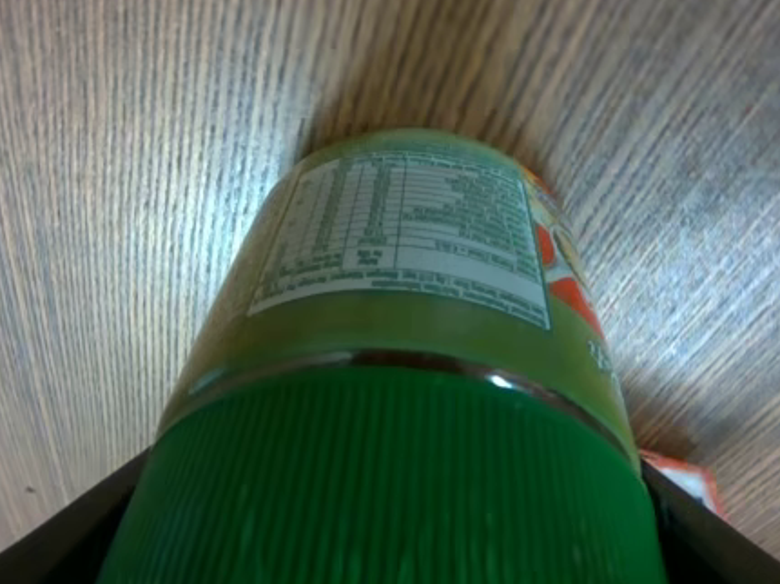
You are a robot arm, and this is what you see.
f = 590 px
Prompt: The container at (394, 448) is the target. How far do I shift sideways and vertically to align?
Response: Right: 0.1 cm, up: 3.2 cm

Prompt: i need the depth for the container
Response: 5.5 cm

